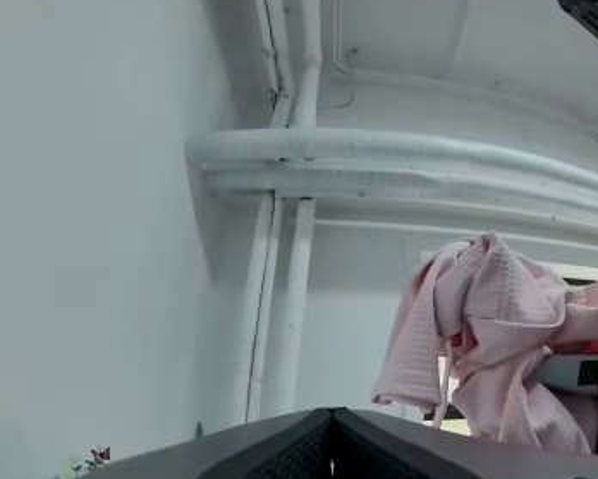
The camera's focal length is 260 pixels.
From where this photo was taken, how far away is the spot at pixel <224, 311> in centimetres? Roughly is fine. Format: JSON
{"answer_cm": 128}

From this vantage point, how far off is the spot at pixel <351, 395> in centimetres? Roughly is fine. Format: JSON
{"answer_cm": 102}

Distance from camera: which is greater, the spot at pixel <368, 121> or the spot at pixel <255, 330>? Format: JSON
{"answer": "spot at pixel <368, 121>"}

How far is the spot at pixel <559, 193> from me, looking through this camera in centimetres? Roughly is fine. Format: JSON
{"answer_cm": 104}

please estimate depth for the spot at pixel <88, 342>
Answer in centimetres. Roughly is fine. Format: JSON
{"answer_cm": 59}

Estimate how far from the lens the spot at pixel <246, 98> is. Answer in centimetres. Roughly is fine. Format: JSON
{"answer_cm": 173}

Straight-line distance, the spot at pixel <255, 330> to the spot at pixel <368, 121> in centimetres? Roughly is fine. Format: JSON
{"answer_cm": 135}

